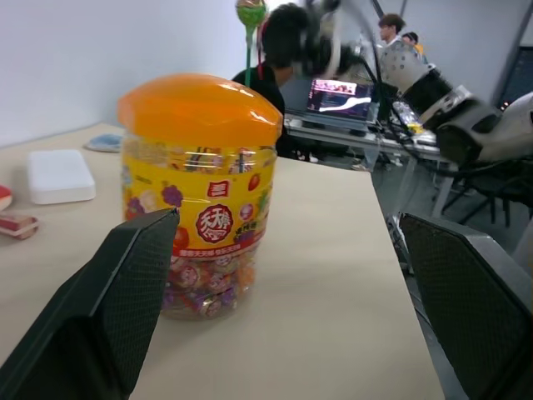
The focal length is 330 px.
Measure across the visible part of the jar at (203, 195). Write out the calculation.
True size ≈ 21.6 cm
Edges: (197, 74), (210, 316)
Apparent size = √((210 - 197)² + (316 - 74)²) = 242 px
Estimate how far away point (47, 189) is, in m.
0.452
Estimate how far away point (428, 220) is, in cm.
8.9
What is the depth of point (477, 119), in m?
0.380
